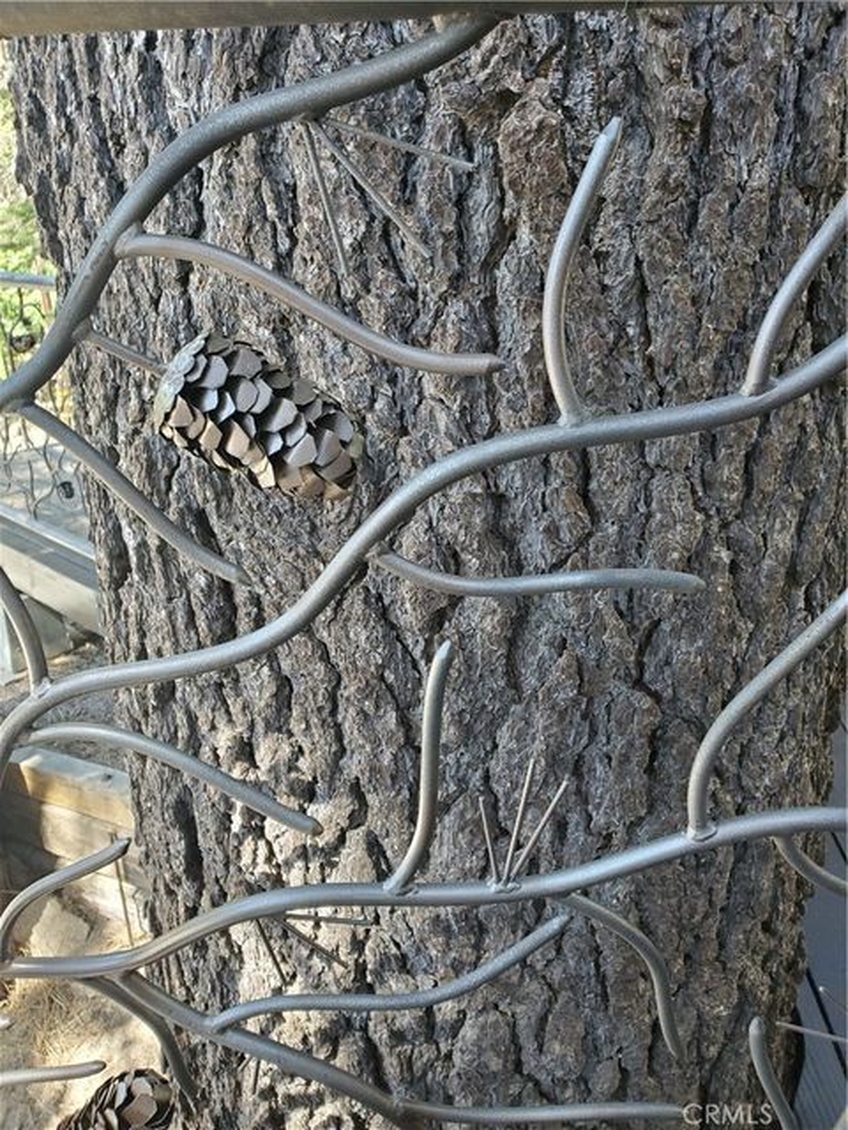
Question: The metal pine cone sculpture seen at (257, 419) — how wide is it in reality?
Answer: 0.080 meters

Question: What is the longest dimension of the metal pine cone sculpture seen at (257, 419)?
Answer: 0.150 meters

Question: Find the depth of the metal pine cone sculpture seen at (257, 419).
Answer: 1.161 meters

